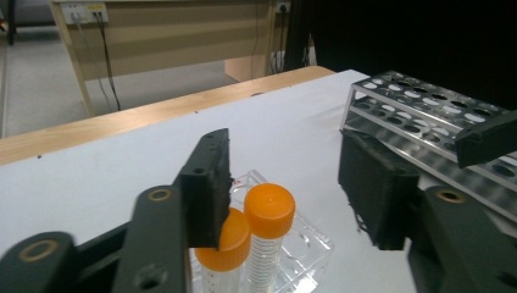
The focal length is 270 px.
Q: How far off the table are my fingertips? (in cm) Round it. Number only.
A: 13
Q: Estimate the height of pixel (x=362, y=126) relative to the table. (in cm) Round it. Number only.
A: 2
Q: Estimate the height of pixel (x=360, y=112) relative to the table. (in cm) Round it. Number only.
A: 4
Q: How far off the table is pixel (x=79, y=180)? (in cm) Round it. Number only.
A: 0
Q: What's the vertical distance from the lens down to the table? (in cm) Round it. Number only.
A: 19
